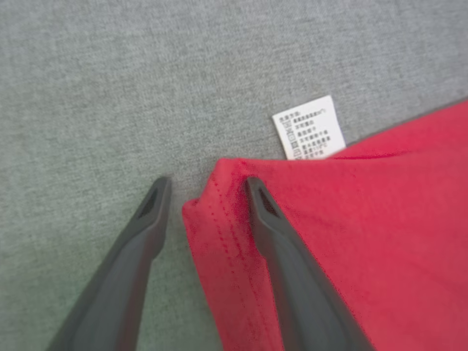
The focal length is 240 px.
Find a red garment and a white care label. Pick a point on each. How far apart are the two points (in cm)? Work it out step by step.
Red garment: pixel (404, 208), depth ≈ 10.0 cm
White care label: pixel (307, 123), depth ≈ 9.7 cm
Difference across the image ≈ 5.6 cm
Depth difference = 10.0 - 9.7 = 0.3 cm
Straight-line distance = √(difference across the image² + depth difference²) = √(5.6² + 0.3²) = 5.6 cm
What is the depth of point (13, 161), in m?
0.093
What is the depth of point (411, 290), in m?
0.099
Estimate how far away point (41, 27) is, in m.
0.095
